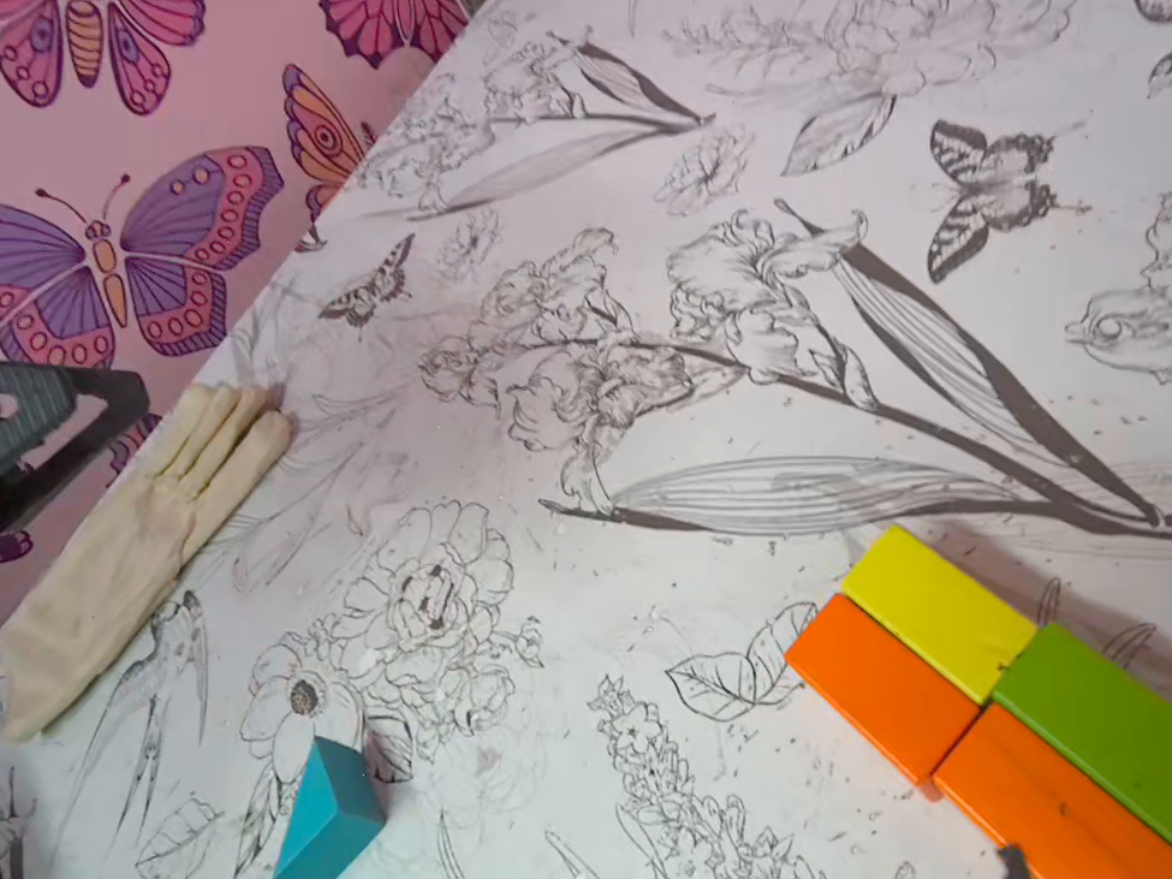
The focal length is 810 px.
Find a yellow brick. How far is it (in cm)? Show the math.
Position in the image: (935, 615)
Edge pixels: (863, 557), (1008, 666)
Apparent size = √((1008 - 863)² + (666 - 557)²) = 181 px
Real size ≈ 5.7 cm
Distance = focal length × real size / apparent size = 810 × 5.7 / 181 = 25.5 cm
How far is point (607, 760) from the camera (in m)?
0.329
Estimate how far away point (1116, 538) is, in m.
0.281
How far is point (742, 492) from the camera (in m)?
0.359
